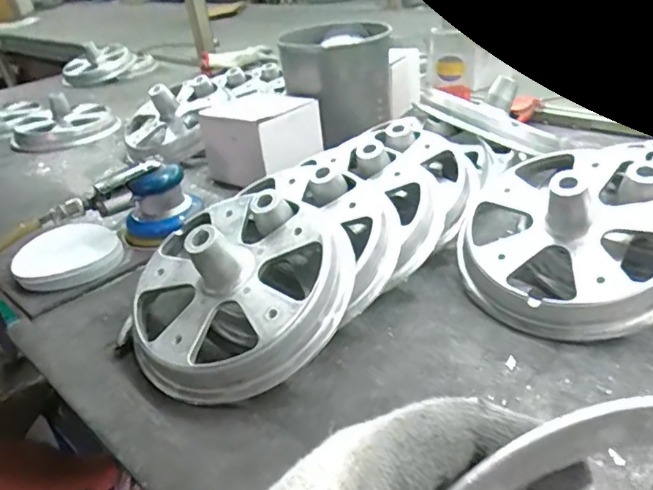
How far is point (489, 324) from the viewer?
49.5cm

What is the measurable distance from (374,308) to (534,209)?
0.594 feet

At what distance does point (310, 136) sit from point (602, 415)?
0.68 meters

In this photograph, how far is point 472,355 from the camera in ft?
1.52

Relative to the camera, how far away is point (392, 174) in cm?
59.2

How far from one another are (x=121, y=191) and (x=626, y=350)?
55.1 cm

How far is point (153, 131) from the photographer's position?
3.055 ft

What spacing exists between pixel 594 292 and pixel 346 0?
2.14 metres

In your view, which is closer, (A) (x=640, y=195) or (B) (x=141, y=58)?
(A) (x=640, y=195)

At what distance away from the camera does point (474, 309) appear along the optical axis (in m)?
0.51

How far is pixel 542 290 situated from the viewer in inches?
21.31

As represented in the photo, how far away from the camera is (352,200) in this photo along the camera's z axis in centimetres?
54.1

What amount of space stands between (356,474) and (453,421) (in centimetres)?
4.3

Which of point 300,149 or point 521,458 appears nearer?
point 521,458

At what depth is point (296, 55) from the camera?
31.43 inches

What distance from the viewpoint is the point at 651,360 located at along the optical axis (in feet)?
1.45

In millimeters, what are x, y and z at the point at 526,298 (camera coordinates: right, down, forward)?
(173, 46, 474)

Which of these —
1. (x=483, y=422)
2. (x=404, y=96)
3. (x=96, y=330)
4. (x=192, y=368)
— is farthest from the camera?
(x=404, y=96)

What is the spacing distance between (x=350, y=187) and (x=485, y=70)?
61.8 centimetres

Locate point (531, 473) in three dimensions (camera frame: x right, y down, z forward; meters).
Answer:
(0.062, 0.069, 0.167)

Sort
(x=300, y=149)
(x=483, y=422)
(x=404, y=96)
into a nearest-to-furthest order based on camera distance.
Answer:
(x=483, y=422), (x=300, y=149), (x=404, y=96)

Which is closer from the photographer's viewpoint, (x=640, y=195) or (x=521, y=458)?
(x=521, y=458)

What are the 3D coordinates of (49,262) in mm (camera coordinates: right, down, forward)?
(-333, 21, 660)
